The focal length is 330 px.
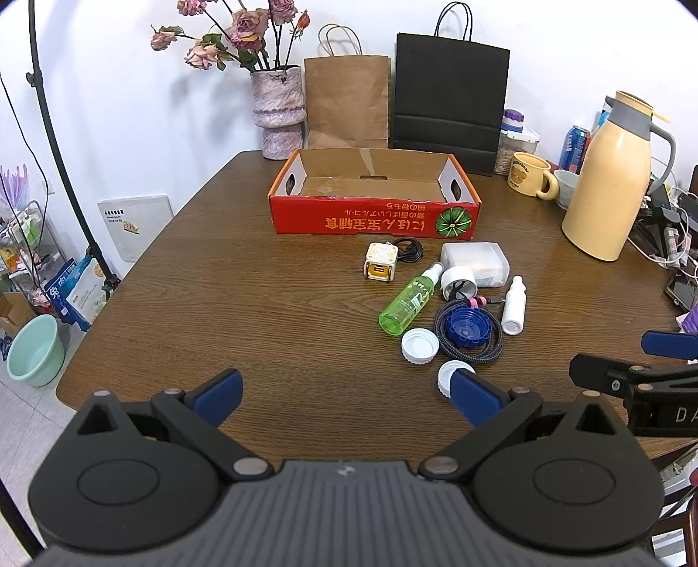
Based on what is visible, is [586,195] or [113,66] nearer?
[586,195]

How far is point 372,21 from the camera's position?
585 mm

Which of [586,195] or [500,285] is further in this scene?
[586,195]

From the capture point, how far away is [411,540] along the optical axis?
4.0 cm

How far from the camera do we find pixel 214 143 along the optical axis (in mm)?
867

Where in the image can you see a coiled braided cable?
(493, 345)

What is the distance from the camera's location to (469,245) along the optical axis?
1.391ft

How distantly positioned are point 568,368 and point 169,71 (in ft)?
3.82

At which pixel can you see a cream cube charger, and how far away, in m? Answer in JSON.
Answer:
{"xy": [382, 266], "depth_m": 0.422}

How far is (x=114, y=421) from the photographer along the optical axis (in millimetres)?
66

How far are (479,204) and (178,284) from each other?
47.3 cm

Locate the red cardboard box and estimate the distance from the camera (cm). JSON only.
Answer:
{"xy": [375, 218], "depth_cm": 49.1}

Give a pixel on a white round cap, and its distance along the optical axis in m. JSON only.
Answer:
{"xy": [458, 281], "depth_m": 0.398}

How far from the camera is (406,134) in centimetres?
68.7

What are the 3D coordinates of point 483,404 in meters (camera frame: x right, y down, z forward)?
(0.050, 0.041, 0.107)

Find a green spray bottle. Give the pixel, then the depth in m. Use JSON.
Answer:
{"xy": [408, 303], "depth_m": 0.367}

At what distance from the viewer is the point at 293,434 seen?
289 mm

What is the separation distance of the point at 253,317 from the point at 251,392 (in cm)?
10.6

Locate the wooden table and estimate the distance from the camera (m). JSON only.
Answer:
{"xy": [218, 314], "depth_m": 0.399}

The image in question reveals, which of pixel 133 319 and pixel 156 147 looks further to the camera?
pixel 156 147

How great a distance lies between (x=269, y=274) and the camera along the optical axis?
0.45m

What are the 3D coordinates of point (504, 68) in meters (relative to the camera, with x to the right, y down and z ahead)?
(0.344, -0.490, 0.529)

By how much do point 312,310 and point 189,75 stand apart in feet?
2.74
